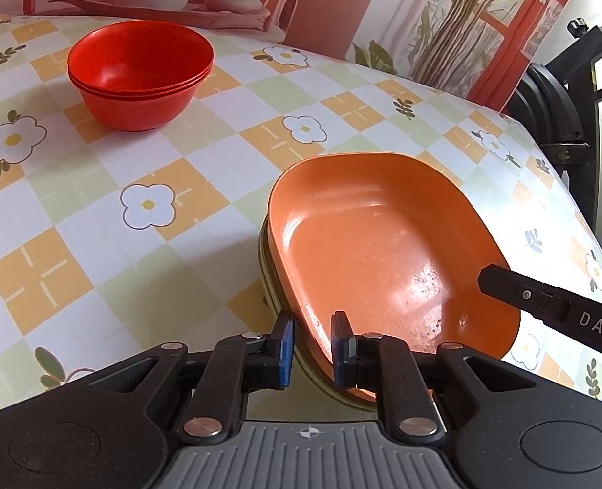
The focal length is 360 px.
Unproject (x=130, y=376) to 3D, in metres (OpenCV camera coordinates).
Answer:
(-0.042, 0.033, 0.079)

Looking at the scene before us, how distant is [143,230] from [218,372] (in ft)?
0.56

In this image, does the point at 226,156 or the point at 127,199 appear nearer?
the point at 127,199

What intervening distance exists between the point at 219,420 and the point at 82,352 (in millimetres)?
154

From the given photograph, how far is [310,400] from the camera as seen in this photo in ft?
0.65

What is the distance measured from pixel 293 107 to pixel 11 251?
11.06 inches

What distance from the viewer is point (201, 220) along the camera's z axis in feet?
0.79

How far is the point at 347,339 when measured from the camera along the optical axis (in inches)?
4.49

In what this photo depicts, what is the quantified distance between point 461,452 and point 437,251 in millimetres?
191

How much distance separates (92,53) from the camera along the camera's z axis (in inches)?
9.32

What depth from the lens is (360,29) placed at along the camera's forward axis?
0.53m

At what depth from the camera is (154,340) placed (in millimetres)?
190

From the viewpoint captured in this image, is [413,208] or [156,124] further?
[156,124]

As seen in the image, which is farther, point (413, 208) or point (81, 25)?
point (81, 25)

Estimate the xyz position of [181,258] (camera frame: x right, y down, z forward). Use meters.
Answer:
(-0.076, 0.009, 0.222)

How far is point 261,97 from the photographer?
33.8cm

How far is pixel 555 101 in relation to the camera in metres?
0.64
